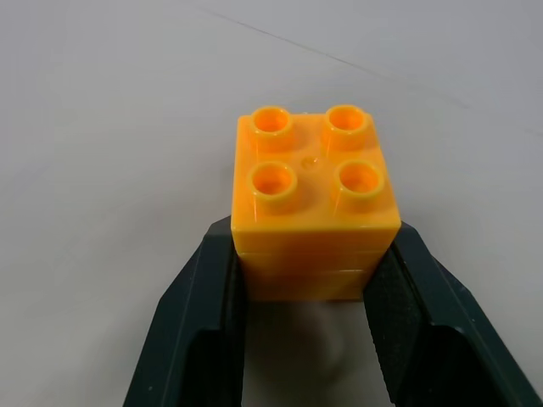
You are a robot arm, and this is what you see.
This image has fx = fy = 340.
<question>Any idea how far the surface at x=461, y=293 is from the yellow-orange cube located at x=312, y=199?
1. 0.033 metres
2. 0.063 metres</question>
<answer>1.</answer>
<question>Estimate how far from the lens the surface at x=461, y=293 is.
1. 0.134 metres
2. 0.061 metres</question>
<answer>2.</answer>
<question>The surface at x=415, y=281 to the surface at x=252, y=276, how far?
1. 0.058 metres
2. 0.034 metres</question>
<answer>2.</answer>
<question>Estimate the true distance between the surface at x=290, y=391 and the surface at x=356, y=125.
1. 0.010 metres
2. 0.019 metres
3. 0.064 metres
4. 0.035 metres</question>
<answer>3.</answer>
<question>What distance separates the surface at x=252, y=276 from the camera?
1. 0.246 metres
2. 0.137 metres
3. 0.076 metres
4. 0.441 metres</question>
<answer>3.</answer>
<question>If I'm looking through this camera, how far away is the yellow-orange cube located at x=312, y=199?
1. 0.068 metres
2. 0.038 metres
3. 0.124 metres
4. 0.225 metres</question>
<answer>1.</answer>
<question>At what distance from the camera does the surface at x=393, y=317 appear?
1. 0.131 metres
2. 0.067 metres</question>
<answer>2.</answer>
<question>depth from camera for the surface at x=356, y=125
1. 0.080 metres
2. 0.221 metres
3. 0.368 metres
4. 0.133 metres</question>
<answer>1.</answer>
